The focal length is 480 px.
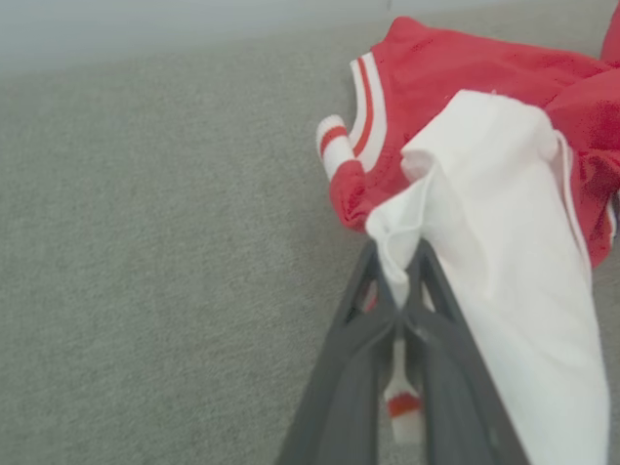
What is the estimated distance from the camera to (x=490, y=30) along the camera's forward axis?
1.082 feet

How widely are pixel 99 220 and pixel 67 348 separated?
60 mm

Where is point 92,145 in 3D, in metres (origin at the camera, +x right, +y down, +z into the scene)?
(-0.111, -0.046, 0.259)

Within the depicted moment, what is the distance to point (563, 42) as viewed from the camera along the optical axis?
12.51 inches

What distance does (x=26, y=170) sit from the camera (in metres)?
0.249

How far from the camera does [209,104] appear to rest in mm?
277

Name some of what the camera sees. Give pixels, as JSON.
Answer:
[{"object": "white panel", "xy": [516, 257]}]

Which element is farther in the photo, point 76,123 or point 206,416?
point 76,123

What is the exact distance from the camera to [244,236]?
0.713 feet

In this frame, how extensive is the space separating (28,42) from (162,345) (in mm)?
359

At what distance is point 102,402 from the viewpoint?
0.591 feet

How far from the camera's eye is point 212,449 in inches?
6.67

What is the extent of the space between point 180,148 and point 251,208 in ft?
0.189

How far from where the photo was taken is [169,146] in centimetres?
25.5

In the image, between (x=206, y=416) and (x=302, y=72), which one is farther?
(x=302, y=72)

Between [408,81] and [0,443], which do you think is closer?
[0,443]

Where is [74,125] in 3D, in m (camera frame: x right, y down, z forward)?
(-0.125, -0.058, 0.269)

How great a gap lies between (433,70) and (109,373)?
0.202 meters
